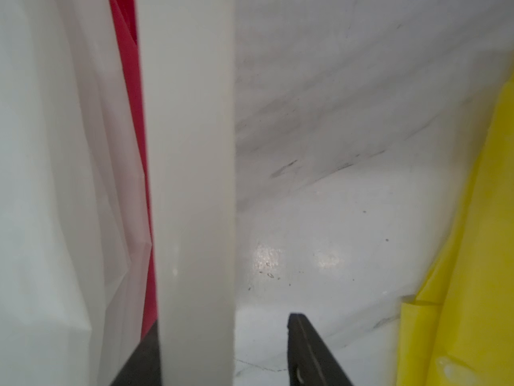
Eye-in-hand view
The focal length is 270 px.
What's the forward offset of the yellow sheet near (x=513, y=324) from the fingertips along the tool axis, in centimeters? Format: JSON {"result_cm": 2.5}
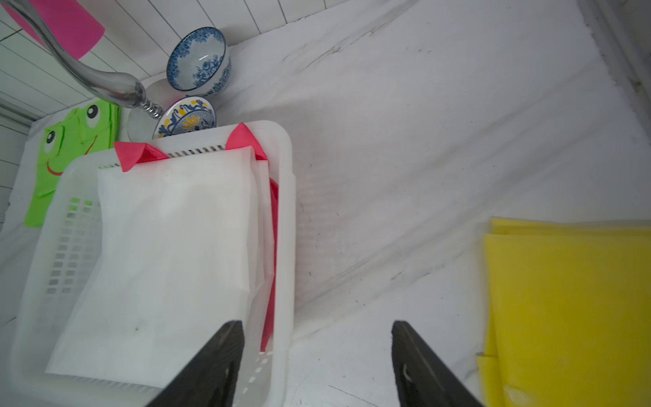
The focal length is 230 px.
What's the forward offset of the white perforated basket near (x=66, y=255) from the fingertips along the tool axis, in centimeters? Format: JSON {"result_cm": 16.4}
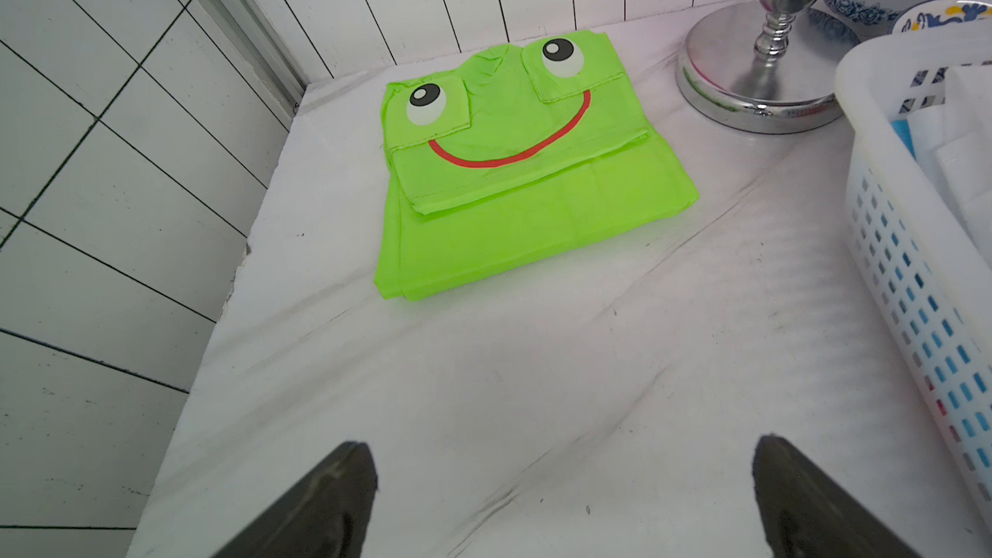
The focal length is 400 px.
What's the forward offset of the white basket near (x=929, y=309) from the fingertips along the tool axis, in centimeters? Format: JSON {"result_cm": 7.8}
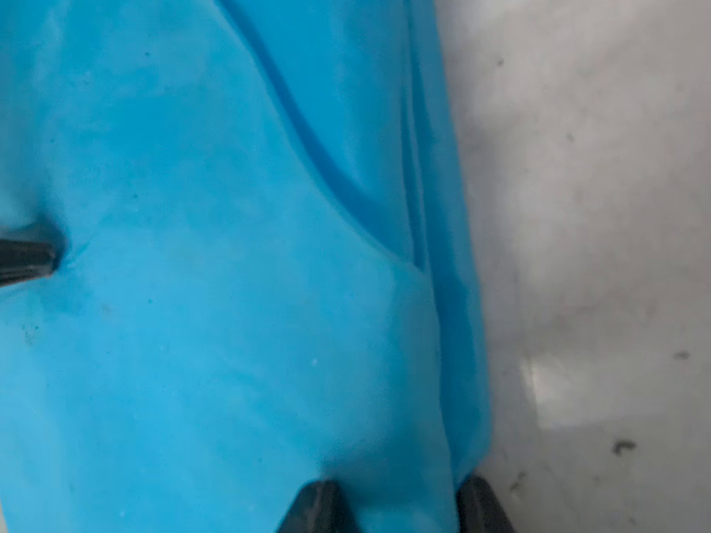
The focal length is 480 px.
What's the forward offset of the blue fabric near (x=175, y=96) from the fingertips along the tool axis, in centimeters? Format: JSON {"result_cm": 3.3}
